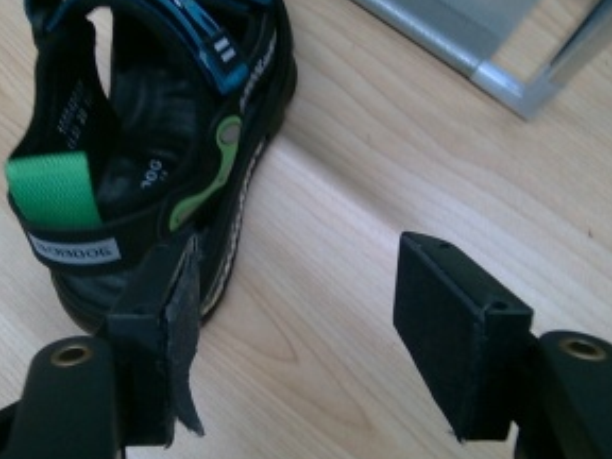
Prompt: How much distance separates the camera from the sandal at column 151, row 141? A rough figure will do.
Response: Depth: 19 cm.

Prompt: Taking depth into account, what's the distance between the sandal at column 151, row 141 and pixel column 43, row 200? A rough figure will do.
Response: I'd say 8 cm.

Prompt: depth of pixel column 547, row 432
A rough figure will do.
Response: It's about 7 cm away.

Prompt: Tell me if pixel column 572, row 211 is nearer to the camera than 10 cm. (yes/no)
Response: no

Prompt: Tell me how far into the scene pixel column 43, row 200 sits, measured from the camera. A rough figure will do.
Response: About 11 cm from the camera.

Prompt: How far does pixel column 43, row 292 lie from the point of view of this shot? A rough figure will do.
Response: That's 19 cm.

